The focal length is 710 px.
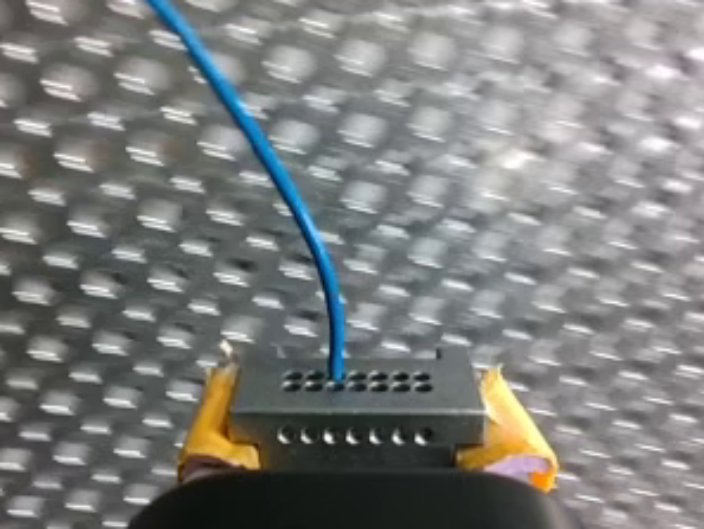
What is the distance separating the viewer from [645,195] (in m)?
0.22

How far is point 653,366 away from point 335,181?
0.13m

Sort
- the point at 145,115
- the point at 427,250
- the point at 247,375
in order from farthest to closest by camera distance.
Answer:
the point at 427,250 > the point at 145,115 > the point at 247,375

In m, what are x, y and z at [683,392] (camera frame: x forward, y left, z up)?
(0.249, -0.116, -0.045)

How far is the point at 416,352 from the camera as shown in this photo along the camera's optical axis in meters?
0.24

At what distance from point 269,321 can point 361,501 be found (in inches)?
6.05

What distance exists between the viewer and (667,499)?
0.873ft

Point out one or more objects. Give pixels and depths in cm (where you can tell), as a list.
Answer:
- grey connector (356, 399): 11.7 cm
- blue cable (280, 186)
- perforated table (624, 226): 22.5 cm

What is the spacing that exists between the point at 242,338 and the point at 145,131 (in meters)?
0.07

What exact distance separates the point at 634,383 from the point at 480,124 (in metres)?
0.11

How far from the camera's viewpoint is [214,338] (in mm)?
229

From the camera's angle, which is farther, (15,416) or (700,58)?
(15,416)

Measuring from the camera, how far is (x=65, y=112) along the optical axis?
0.20 metres

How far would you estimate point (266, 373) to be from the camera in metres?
0.12

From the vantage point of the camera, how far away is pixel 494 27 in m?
0.20

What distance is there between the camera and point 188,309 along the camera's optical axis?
225mm

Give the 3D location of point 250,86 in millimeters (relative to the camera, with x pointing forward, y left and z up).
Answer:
(202, 29, 50)

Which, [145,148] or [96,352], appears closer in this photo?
[145,148]
